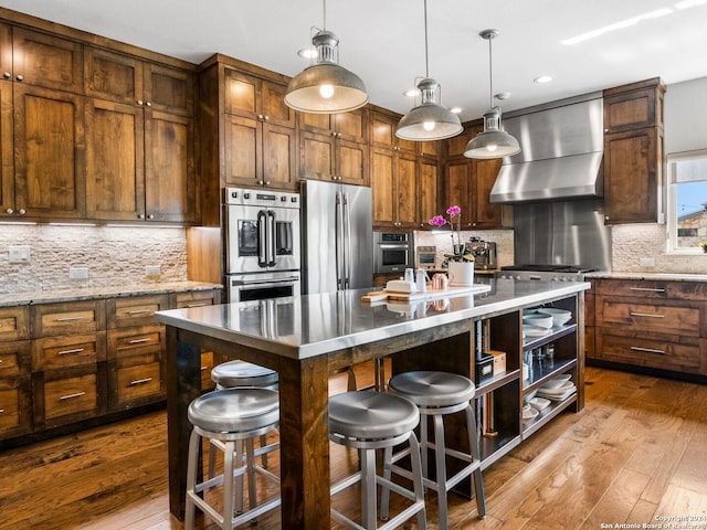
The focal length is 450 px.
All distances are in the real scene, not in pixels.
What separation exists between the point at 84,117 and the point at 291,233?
5.77ft

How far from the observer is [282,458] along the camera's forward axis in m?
1.33

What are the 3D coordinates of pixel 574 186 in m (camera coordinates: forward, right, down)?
(4.54, 2.26, -0.80)

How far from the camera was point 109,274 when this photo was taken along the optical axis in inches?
140

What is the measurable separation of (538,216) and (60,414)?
4937 mm

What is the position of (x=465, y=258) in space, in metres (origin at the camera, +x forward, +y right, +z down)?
(2.79, 0.70, -0.04)

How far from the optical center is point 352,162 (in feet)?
15.3

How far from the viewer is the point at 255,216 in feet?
12.2

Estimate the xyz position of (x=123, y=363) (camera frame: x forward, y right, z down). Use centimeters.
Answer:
(306, -158, 68)

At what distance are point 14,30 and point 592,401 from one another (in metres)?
4.79

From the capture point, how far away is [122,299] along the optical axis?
9.95ft

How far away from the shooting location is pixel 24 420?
2666mm

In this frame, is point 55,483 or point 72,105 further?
point 72,105

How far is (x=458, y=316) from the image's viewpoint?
5.99ft

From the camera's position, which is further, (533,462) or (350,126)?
(350,126)

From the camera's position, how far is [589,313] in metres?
4.31

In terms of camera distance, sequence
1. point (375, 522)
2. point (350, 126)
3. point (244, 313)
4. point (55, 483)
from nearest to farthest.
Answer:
point (375, 522) → point (244, 313) → point (55, 483) → point (350, 126)

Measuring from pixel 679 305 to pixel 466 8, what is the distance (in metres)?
3.04

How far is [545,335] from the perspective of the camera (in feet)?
8.98

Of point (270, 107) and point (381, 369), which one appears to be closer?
point (381, 369)

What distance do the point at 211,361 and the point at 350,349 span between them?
7.82ft

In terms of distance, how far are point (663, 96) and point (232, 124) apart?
4.17 m

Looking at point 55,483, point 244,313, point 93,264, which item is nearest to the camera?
point 244,313
